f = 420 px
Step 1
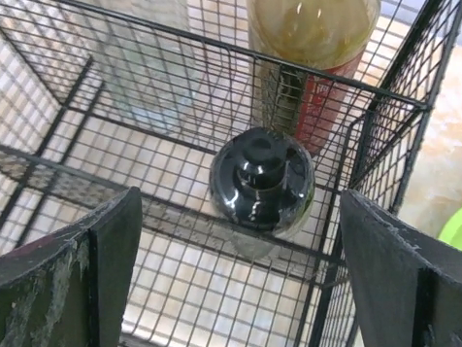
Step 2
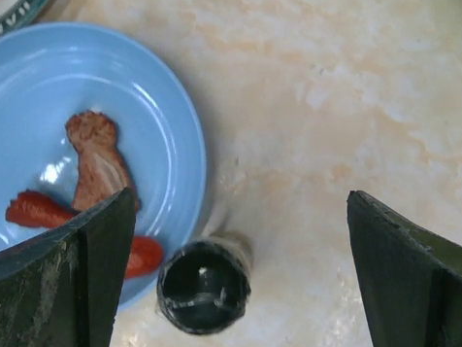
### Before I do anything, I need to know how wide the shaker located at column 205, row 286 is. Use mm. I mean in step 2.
41 mm.

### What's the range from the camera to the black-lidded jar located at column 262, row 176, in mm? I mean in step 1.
203 mm.

